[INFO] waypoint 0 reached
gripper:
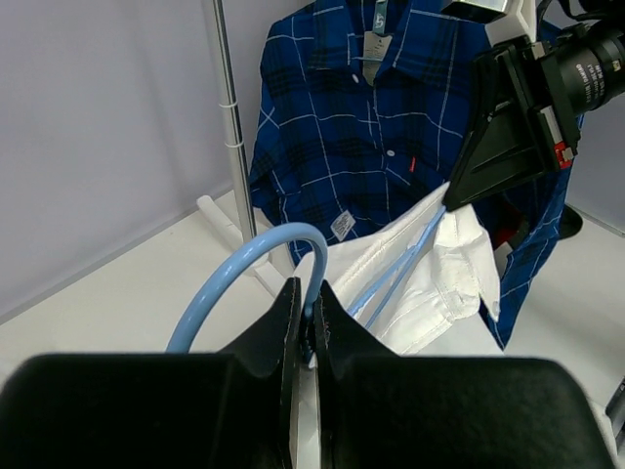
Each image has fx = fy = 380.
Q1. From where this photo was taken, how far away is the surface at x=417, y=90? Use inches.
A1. 19.2 inches

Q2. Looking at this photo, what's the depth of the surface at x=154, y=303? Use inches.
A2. 24.8 inches

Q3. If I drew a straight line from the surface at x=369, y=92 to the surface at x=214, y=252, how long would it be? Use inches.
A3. 15.1 inches

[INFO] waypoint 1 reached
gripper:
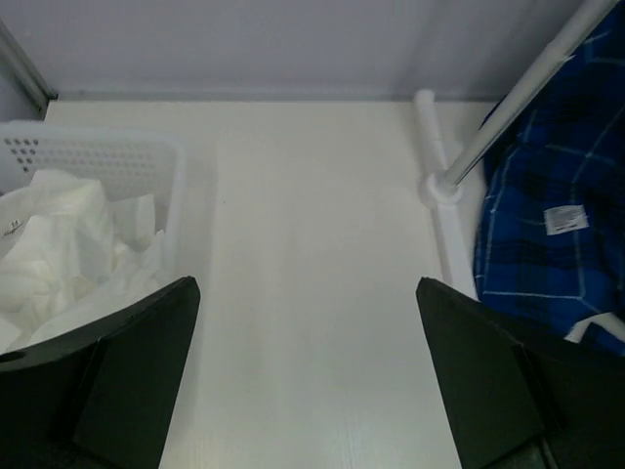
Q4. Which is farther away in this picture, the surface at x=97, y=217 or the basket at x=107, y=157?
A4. the basket at x=107, y=157

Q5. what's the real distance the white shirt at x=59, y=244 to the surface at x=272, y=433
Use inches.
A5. 11.5 inches

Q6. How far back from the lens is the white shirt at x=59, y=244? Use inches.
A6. 14.3 inches

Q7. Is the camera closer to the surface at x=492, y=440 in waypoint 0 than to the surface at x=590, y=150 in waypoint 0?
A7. yes

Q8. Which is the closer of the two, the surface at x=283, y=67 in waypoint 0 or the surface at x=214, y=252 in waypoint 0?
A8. the surface at x=283, y=67 in waypoint 0

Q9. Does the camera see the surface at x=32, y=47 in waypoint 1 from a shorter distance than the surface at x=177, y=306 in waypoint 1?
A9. no

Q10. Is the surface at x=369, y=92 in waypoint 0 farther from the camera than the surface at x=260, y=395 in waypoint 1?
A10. yes

